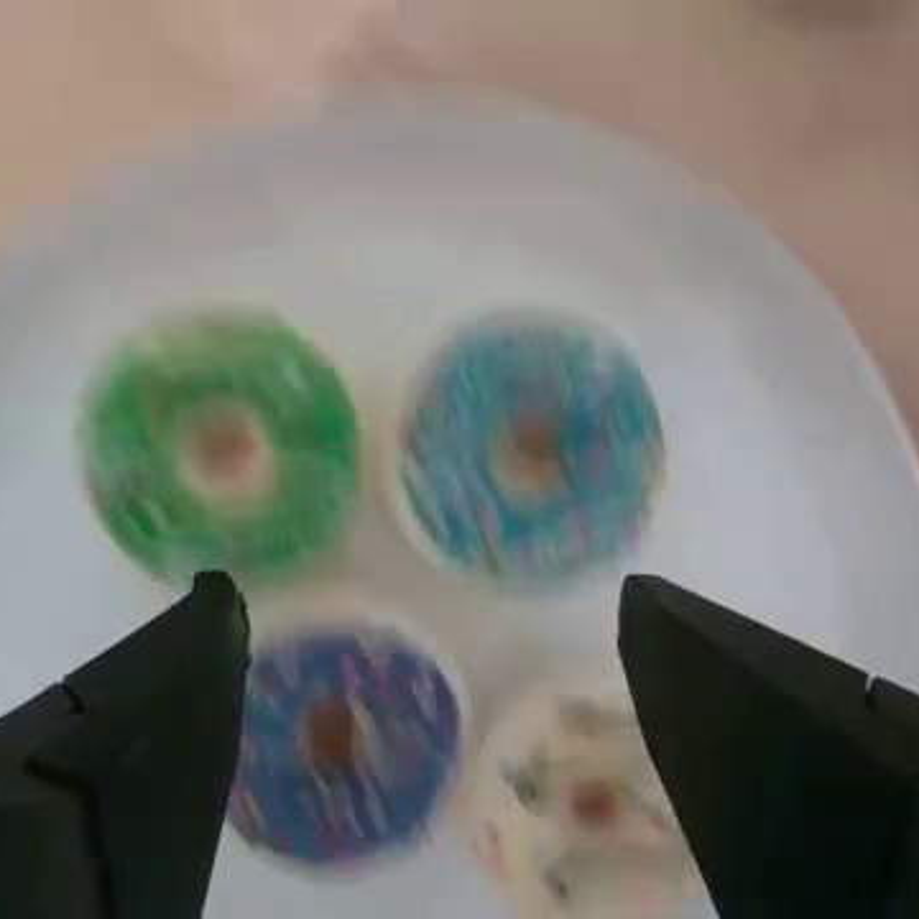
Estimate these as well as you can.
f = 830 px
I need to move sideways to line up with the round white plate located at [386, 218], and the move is 0.6 centimeters to the left.
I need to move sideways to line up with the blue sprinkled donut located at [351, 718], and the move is 1.2 centimeters to the left.
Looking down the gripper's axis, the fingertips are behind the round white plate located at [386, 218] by 4.8 centimeters.
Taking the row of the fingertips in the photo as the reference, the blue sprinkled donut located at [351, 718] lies below it.
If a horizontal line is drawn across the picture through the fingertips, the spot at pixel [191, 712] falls below it.
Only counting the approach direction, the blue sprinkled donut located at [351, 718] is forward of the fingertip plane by 2.0 centimeters.
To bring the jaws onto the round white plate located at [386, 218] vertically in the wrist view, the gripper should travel 4.5 centimeters up.
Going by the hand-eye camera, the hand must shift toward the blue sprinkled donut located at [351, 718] down.
